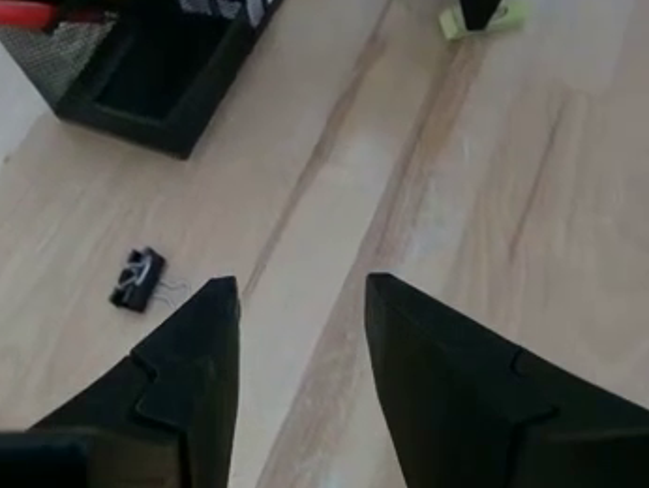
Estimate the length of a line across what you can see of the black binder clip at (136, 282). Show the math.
Physical span ~ 3.3 cm
Endpoints: (126, 306), (152, 249)
Span in the image = sqrt((152 - 126)**2 + (306 - 249)**2) = 63 px
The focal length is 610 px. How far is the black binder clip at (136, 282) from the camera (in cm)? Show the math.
Depth = focal length * physical span / span in the image = 610 * 3.3 / 63 = 32.0 cm
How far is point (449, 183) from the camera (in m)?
0.329
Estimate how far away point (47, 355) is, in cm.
32.6
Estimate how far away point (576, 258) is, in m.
0.295
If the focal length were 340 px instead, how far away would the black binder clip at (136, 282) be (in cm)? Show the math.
Depth = focal length * physical span / span in the image = 340 * 3.3 / 63 = 17.8 cm
